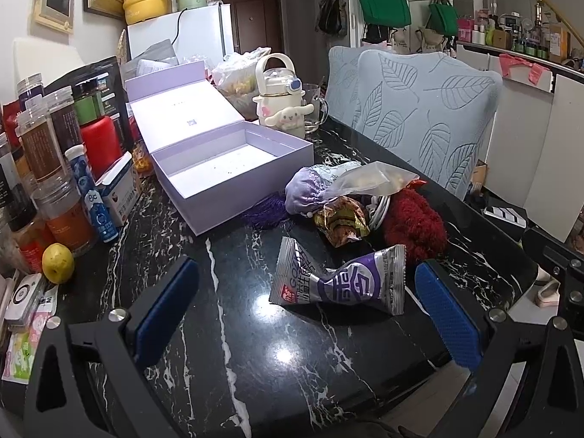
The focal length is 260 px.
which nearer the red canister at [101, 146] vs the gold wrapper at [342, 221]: gold wrapper
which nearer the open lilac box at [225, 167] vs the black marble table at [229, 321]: black marble table
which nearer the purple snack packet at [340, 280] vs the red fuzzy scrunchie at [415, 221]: purple snack packet
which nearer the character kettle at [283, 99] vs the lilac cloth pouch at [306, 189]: lilac cloth pouch
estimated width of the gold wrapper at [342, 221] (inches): 1.9
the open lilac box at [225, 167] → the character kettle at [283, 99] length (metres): 0.172
